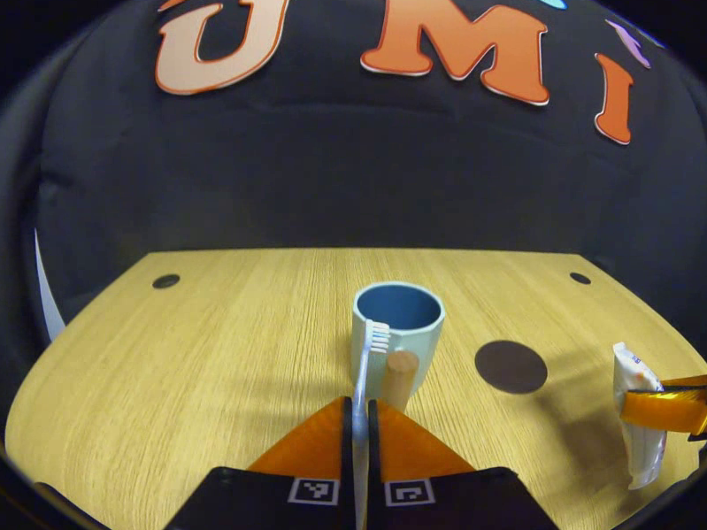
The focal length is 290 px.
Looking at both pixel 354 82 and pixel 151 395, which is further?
pixel 354 82

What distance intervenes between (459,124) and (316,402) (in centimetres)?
54.5

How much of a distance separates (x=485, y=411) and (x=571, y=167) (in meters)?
0.603

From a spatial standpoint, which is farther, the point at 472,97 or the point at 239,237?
the point at 239,237

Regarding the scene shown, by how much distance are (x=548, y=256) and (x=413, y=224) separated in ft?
1.225

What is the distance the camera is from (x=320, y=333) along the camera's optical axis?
361 mm

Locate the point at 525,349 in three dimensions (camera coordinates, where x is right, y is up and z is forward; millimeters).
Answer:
(231, -124, 314)

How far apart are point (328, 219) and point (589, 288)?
59.1 cm

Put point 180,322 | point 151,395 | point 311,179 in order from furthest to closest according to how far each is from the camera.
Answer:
point 311,179, point 180,322, point 151,395

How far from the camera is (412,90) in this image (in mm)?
402

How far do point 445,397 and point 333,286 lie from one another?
276 millimetres

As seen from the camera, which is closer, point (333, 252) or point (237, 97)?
point (237, 97)

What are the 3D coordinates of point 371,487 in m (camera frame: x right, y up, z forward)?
(0.005, -0.078, 0.062)

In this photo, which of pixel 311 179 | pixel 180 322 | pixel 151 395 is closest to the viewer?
pixel 151 395

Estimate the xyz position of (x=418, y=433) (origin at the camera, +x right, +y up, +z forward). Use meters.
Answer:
(0.028, -0.082, 0.099)

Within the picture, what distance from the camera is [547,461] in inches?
6.13

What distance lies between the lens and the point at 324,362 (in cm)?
31.1

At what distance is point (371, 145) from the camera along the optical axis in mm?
469

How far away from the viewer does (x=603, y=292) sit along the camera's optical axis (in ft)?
1.427

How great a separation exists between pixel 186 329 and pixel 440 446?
0.385 meters

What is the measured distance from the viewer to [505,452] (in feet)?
0.589

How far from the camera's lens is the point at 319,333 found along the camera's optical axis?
1.185ft

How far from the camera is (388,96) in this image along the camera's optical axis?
0.409 m
